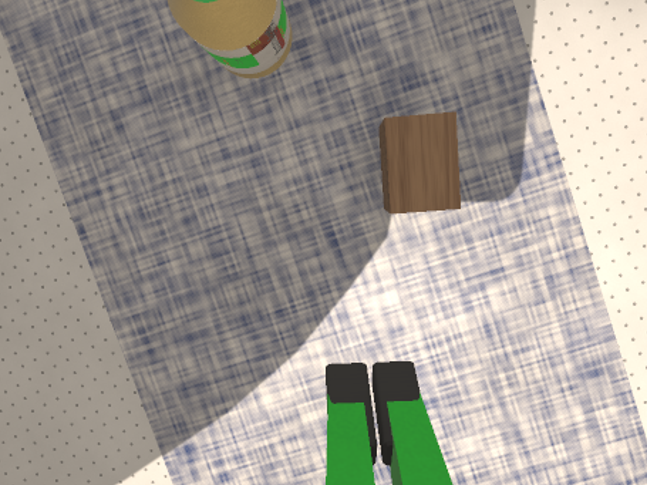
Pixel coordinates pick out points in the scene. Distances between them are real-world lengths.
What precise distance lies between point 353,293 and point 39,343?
227 mm

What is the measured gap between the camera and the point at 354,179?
348mm

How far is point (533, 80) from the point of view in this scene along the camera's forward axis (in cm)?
33.6

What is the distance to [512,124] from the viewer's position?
34.0 centimetres

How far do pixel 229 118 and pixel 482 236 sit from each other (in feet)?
0.606

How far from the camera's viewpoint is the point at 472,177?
345mm

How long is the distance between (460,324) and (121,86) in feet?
0.910

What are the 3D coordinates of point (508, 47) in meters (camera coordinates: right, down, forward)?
(0.117, -0.124, 0.334)

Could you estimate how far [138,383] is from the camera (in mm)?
372

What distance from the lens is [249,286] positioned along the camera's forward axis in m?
0.360

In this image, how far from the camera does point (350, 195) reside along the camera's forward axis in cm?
35.0

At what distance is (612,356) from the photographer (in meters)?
0.354

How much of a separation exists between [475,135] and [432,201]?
0.250ft

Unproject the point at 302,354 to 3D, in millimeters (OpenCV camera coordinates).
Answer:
(-15, 77, 364)

